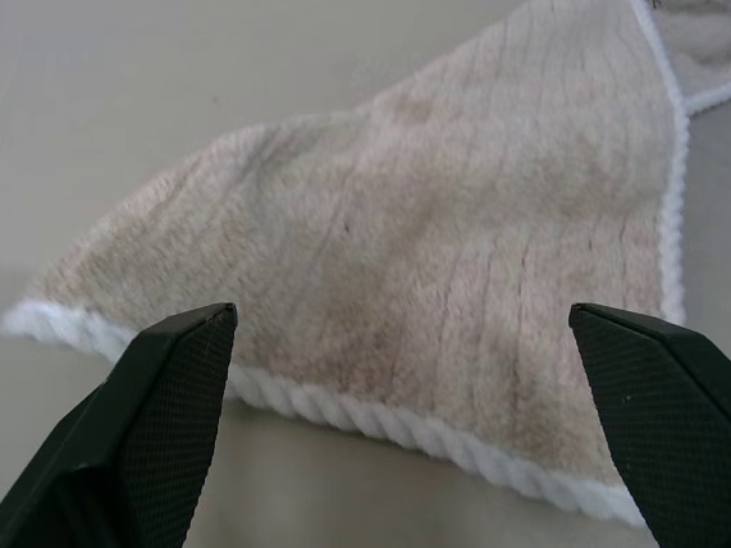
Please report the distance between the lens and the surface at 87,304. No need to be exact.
11 cm.

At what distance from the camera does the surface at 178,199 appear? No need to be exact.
13 cm.

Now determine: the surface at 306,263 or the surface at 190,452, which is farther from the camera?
The surface at 306,263.

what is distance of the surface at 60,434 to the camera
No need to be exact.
6 cm.

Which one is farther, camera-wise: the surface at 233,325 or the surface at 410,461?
The surface at 410,461.

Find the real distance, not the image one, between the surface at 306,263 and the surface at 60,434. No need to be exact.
9 cm.

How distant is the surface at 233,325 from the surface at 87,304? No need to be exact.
3 cm.

